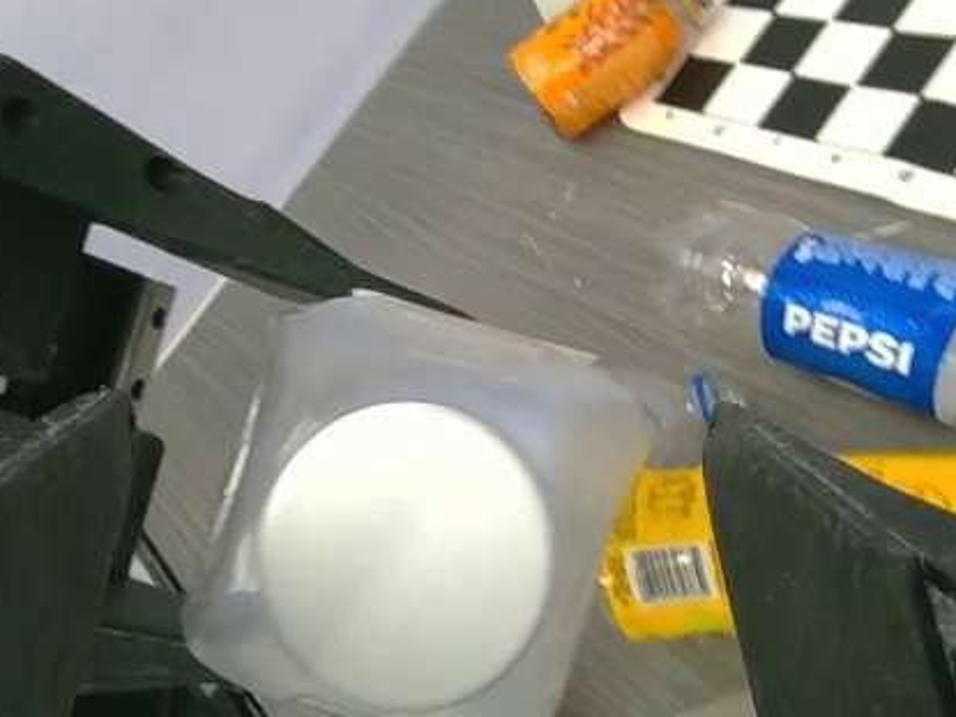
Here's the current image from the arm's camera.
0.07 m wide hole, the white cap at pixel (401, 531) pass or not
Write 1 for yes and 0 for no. 1
